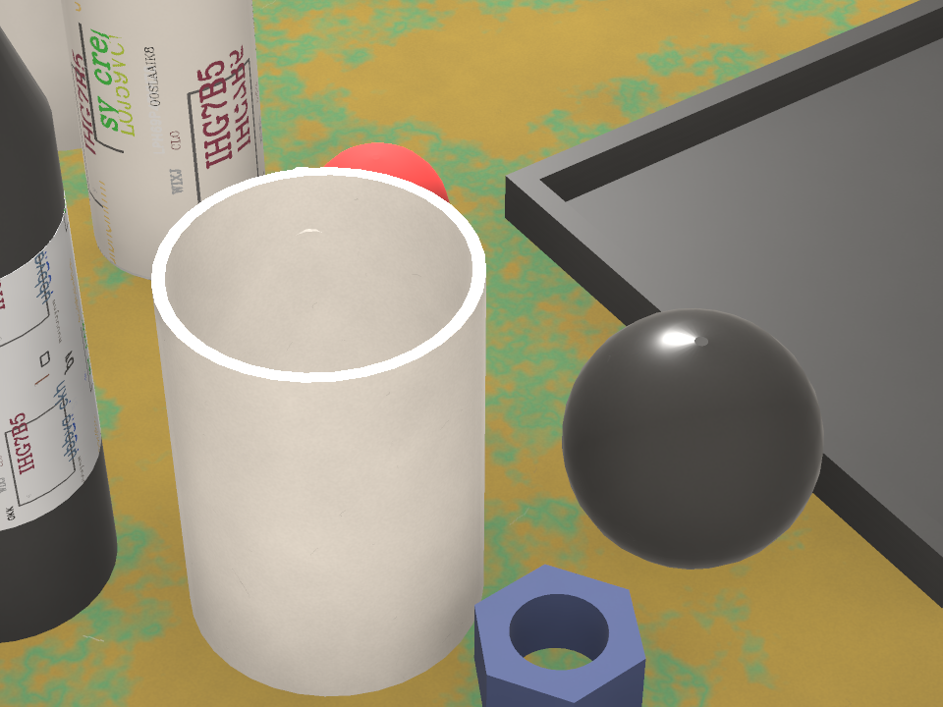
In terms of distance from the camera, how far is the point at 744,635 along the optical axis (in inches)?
22.23

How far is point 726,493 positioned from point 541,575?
0.05 metres

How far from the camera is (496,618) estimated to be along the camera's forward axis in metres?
0.54

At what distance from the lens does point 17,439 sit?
0.52 m

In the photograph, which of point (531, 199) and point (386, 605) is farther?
point (531, 199)

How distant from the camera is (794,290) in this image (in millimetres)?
660

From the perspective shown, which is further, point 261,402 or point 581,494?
point 581,494

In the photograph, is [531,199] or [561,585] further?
[531,199]

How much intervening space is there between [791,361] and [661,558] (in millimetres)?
59

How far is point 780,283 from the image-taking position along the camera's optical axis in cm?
66.3

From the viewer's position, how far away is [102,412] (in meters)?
0.62

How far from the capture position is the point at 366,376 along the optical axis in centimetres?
48.0

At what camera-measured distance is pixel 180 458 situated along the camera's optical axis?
0.52 m

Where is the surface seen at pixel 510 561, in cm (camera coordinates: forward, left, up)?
(58.3, -1.0, -5.4)

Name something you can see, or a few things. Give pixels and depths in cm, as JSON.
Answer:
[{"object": "ball", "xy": [693, 438], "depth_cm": 53.7}]

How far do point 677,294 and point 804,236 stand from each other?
4.9 centimetres

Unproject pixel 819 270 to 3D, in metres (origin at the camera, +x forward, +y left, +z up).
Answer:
(0.667, -0.104, 0.025)
